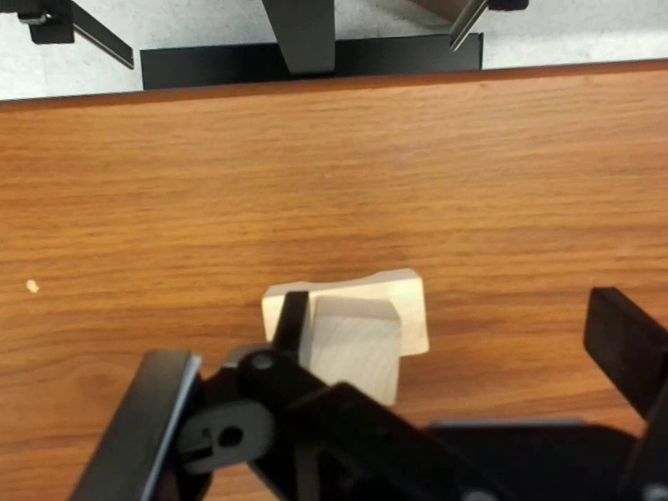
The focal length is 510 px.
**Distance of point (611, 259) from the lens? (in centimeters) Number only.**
21.9

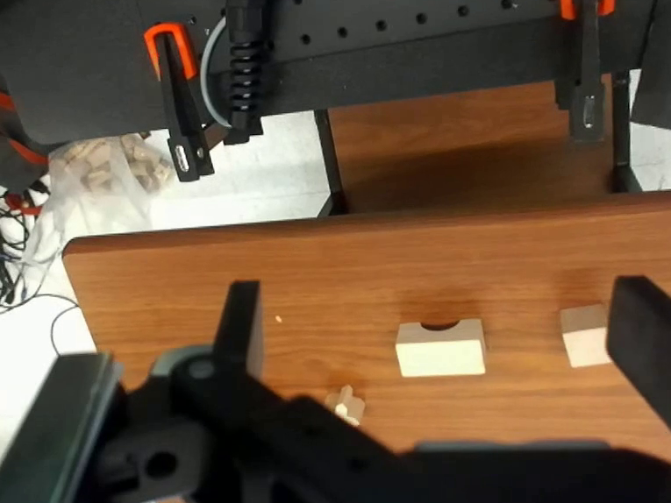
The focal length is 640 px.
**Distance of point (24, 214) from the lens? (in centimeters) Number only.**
142.0

